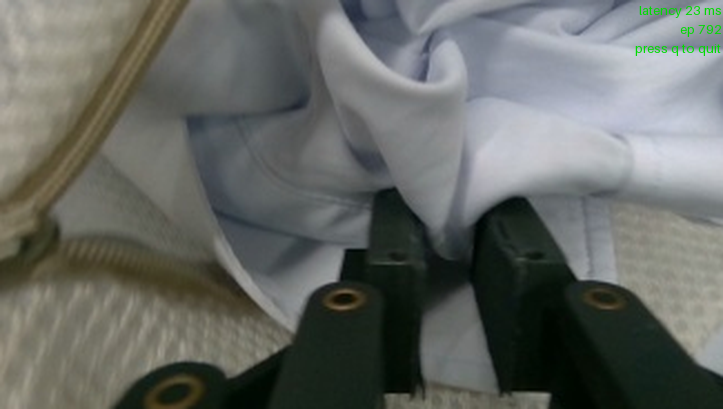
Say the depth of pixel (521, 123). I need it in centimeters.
10.6 cm
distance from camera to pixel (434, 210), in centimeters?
9.4 cm
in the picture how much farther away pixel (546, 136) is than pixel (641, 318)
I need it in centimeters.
3.9 cm
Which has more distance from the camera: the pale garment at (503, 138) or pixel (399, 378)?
The pale garment at (503, 138)
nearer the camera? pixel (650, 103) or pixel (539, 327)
Pixel (539, 327)
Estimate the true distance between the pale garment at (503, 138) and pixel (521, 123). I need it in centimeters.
0.6 cm
